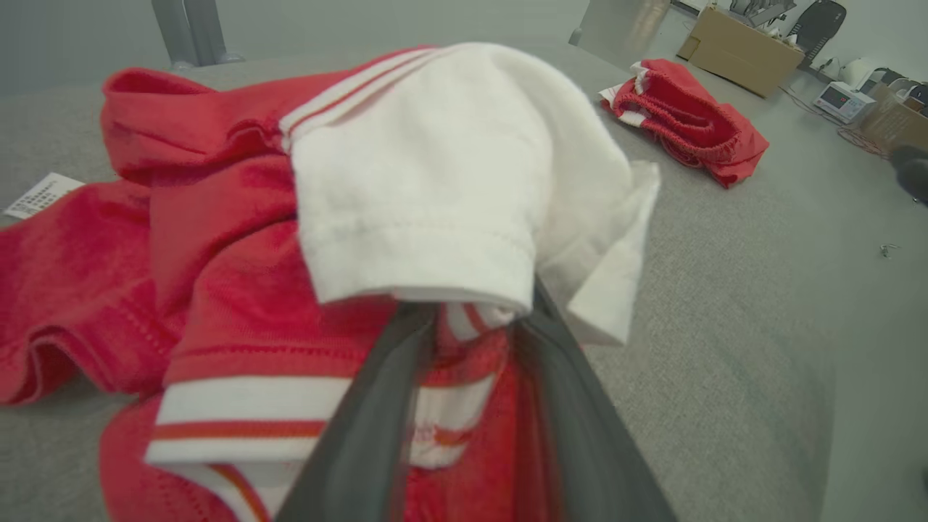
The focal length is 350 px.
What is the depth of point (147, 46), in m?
0.424
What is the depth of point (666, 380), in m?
0.177
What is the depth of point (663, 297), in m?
0.214
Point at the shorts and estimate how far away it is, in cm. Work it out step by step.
Pixel: (688, 115)
Endpoints: (630, 78), (756, 165)
Size in pixels = √((756 - 630)² + (165 - 78)²) = 153 px
Physical size ≈ 15.0 cm
Distance from the camera = focal length · physical size / size in pixels = 350 · 15.0 / 153 = 34.3 cm
